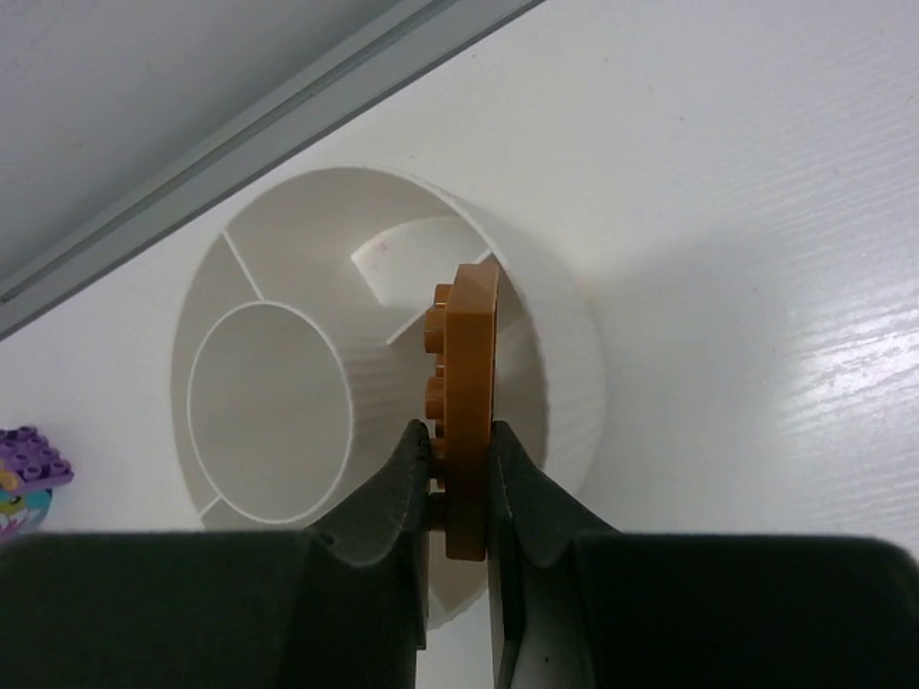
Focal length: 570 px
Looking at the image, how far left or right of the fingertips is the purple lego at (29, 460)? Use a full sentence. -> Measured left/right from the fingertips, the purple lego at (29, 460) sits 30.1 centimeters to the left.
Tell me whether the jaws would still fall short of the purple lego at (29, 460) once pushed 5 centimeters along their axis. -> yes
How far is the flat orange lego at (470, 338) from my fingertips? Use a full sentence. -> The straight-line distance between the gripper tips and the flat orange lego at (470, 338) is 4.6 centimeters.
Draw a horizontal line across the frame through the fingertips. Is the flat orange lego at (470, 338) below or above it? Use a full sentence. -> In the frame, the flat orange lego at (470, 338) is above the fingertips.
